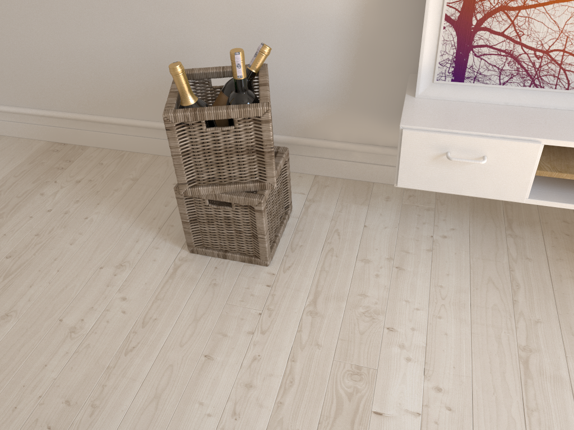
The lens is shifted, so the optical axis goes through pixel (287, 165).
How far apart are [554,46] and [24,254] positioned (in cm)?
171

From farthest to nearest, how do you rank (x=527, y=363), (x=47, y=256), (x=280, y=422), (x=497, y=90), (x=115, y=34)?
(x=115, y=34)
(x=47, y=256)
(x=497, y=90)
(x=527, y=363)
(x=280, y=422)

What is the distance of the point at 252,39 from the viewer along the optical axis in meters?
1.66

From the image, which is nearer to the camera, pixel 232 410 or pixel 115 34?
pixel 232 410

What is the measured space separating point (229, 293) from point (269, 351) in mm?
233

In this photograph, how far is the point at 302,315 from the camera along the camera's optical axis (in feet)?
4.51

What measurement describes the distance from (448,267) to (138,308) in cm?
92

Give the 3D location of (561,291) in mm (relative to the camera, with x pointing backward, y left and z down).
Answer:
(-1396, -776, 358)

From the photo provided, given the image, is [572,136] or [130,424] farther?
[572,136]

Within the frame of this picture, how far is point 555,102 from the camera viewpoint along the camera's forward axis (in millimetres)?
1346

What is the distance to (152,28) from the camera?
1743 mm

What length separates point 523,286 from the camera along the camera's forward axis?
1419 mm

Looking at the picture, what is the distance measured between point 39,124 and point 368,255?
1.55 metres

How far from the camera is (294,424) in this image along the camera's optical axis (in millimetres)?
1133

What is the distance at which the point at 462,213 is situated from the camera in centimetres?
168

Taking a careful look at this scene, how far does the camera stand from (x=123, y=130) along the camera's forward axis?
2055 millimetres

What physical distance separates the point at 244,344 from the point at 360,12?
1021mm

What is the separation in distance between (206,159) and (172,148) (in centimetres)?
10

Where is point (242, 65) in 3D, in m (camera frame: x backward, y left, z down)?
(-1.25, 0.11, -0.25)

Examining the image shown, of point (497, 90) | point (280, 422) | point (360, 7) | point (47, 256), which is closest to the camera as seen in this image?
point (280, 422)

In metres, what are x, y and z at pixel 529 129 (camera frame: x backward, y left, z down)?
(-1.27, -0.62, -0.09)

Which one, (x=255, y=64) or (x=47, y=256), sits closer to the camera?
(x=255, y=64)

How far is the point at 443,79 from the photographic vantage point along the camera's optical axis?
4.61ft
